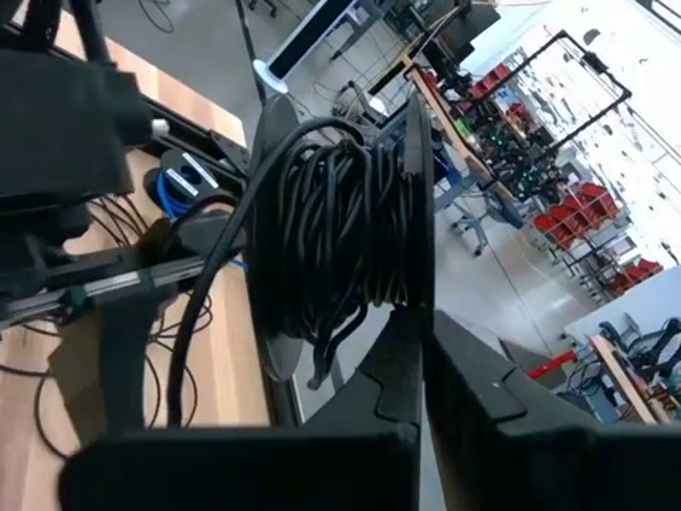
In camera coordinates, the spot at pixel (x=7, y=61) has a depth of 0.106 m.
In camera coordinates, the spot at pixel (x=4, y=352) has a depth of 0.299 m.
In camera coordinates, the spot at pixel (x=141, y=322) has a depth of 0.163 m.
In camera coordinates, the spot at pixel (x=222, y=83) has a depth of 2.633 m.
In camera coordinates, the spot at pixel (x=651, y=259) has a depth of 4.525 m.
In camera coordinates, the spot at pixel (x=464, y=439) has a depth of 0.066 m.
